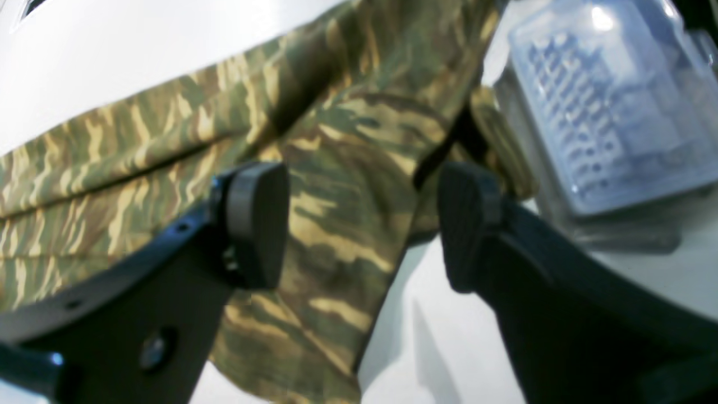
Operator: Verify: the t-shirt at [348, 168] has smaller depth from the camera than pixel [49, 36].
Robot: yes
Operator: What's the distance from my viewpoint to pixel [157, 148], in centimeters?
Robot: around 29.6cm
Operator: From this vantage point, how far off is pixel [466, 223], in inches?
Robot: around 3.4in
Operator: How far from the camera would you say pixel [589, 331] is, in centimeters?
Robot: around 5.2cm
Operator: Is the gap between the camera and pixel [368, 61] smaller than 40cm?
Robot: yes
